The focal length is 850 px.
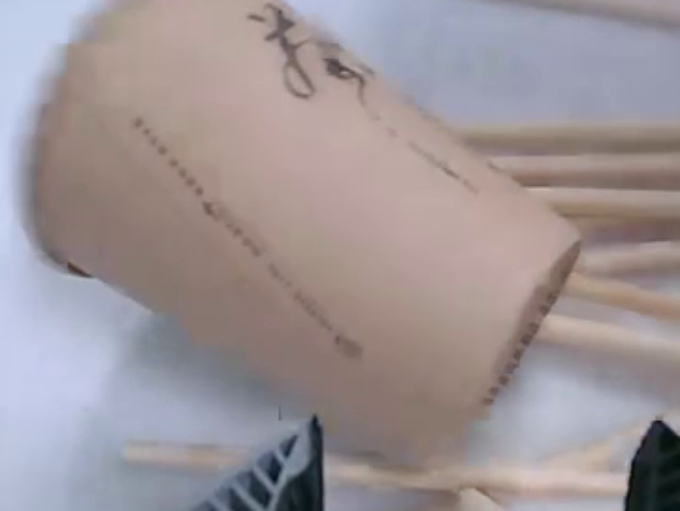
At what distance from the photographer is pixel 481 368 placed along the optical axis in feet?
0.381

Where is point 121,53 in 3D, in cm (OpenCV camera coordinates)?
(-3.2, -3.0, 12.9)

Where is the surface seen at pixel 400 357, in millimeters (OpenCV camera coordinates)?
(8, 14, 119)

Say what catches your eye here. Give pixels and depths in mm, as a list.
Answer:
- toppled paper cup (296, 257): 121 mm

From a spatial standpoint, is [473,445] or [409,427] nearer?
[409,427]

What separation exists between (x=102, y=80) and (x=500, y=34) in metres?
0.102

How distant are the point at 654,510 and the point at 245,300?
62mm

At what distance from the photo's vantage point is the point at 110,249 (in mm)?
134

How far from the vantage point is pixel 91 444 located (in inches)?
7.26

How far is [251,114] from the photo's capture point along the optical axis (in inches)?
4.91

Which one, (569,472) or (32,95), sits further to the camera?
(32,95)

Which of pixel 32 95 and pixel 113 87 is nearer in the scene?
pixel 113 87

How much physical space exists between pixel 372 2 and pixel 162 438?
112mm

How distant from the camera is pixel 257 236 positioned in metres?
0.122

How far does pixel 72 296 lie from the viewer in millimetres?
199

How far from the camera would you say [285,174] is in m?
0.122

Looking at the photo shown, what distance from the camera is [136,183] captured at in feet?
0.419

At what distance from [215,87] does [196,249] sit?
0.024 metres
